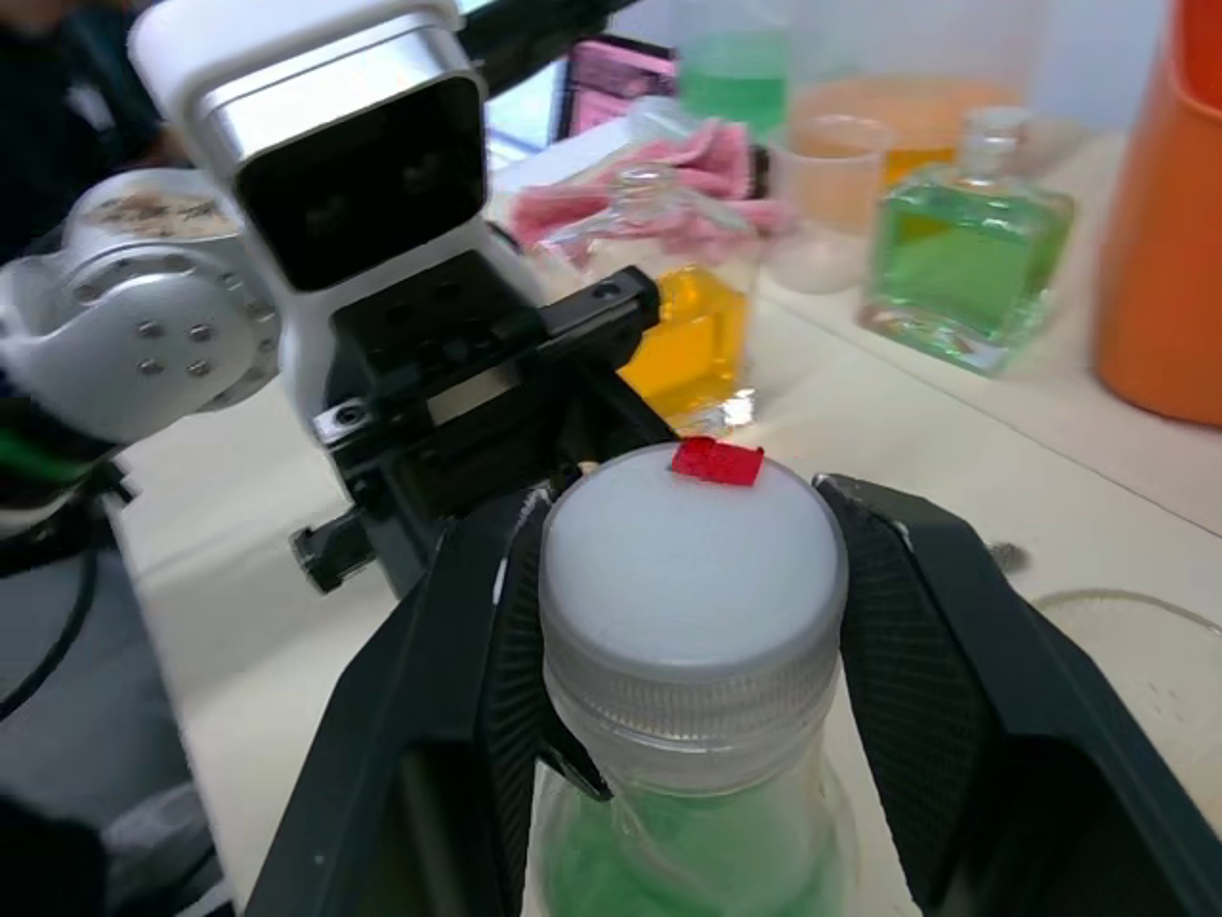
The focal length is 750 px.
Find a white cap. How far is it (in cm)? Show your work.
Position in the image: (694, 597)
Edges: (667, 782), (705, 483)
Size in the image = sqrt((705 - 667)^2 + (782 - 483)^2) = 301 px
Actual size ≈ 3.5 cm
Distance from the camera = focal length * actual size / size in the image = 750 * 3.5 / 301 = 8.7 cm
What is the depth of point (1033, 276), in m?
0.387
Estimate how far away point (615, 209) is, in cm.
32.4
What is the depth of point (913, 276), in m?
0.413
